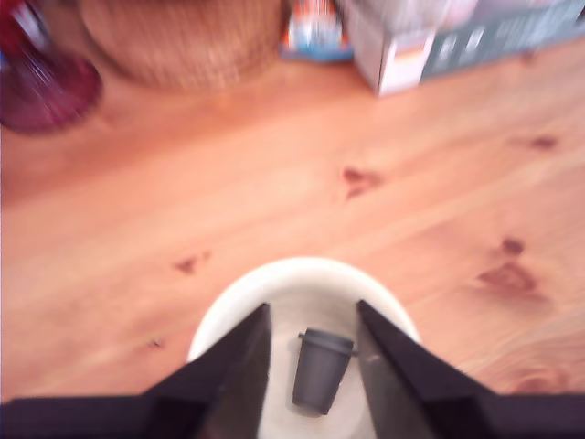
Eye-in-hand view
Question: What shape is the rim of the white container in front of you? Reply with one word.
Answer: Round

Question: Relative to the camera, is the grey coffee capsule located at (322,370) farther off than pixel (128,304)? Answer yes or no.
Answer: no

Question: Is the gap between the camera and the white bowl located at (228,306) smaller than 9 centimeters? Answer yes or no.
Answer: no

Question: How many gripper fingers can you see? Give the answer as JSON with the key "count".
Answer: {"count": 2}

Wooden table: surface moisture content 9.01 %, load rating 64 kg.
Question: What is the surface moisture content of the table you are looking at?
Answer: 9.01 %

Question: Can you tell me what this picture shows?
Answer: A small dark grey tapered object lies in a white round container on a wooden table, between my gripper's two dark fingers, with some blurry items along the far edge of the view.

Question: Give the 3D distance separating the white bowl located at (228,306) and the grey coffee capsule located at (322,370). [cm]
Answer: ~6 centimeters

